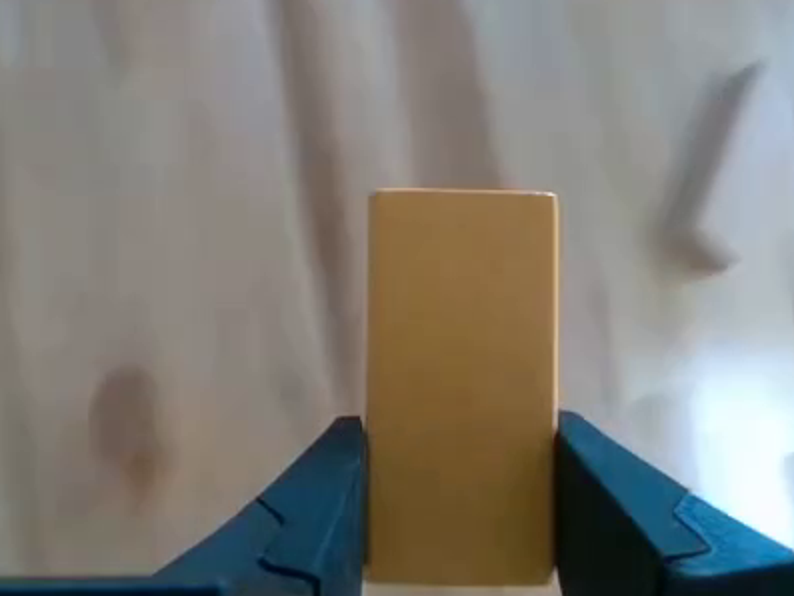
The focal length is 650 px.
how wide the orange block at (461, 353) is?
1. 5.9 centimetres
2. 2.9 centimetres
2.

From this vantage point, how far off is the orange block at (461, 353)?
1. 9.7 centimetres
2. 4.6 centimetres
1.

